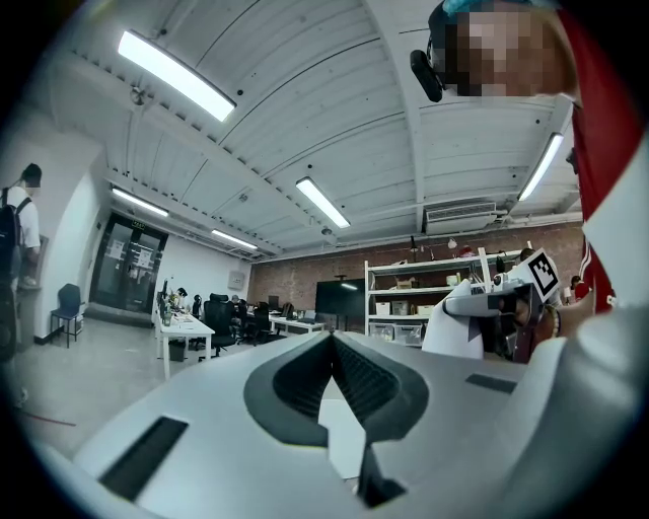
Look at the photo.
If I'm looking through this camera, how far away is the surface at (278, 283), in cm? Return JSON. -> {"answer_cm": 465.5}
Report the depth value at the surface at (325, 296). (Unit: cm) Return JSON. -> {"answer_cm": 330.7}
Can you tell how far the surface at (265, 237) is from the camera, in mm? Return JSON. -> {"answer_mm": 4119}
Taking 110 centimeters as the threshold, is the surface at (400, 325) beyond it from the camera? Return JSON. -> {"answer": true}
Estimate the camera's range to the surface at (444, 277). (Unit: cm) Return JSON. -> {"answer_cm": 249.1}
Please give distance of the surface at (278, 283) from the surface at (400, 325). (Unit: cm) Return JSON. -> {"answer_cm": 370.6}
